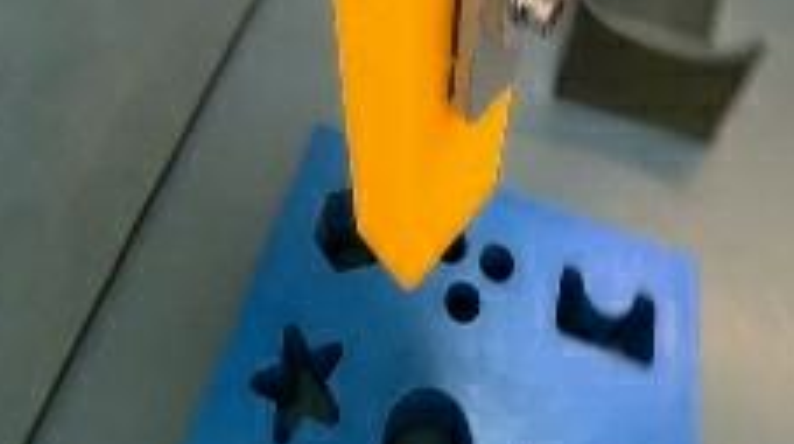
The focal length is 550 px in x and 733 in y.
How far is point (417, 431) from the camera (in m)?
0.297
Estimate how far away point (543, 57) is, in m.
0.437
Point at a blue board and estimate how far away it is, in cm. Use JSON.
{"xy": [547, 368], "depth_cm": 27.2}
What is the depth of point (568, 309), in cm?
31.3
